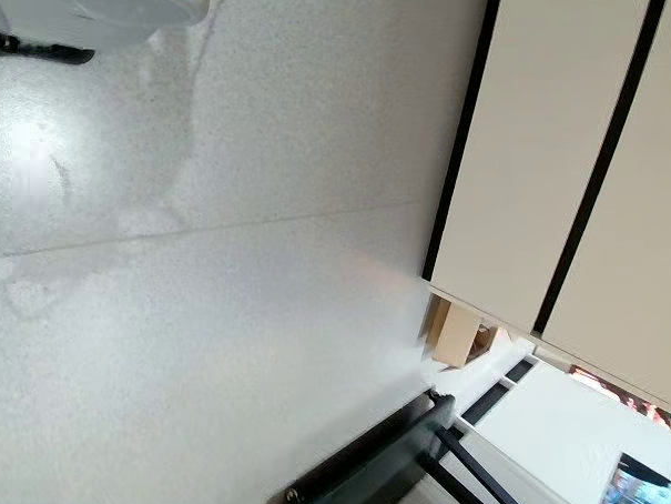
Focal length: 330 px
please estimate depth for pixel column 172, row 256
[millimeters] 460
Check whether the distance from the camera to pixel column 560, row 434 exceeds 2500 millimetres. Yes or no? No.
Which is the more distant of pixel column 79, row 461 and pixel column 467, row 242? pixel column 467, row 242
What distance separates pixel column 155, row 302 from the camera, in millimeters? 462
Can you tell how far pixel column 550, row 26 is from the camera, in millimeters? 677
